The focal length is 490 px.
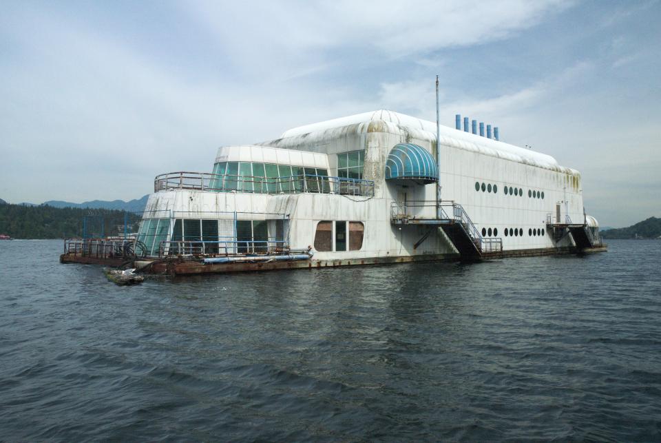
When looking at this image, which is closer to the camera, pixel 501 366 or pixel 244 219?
pixel 501 366

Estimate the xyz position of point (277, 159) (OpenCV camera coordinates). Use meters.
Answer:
(-4.21, -4.88, 38.78)

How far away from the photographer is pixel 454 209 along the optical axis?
43.3 metres

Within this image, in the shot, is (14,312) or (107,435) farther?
(14,312)

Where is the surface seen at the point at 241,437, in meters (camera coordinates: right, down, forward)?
(-1.48, 3.58, 8.15)

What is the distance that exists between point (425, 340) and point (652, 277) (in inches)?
1012

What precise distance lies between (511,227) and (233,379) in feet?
151

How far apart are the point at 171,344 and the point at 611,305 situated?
57.6 feet

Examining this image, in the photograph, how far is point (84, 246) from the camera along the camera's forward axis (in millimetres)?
41656

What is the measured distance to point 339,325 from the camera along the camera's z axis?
16031 millimetres

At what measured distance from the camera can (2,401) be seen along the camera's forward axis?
32.0ft

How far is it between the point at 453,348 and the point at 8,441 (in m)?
10.1

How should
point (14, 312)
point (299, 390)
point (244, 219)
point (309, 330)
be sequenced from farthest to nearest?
point (244, 219) → point (14, 312) → point (309, 330) → point (299, 390)

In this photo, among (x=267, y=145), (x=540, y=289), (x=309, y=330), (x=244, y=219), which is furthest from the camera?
(x=267, y=145)

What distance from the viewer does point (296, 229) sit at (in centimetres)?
3303

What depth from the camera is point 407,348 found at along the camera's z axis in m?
13.4

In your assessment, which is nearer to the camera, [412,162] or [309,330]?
[309,330]

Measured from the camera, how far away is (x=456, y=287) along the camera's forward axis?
25312 millimetres

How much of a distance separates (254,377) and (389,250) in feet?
93.4

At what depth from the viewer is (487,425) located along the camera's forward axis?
862 cm

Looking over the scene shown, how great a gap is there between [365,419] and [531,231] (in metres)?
51.4

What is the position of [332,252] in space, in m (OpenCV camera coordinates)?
(0.12, 2.20, 34.88)

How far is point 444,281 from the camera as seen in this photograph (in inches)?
1098
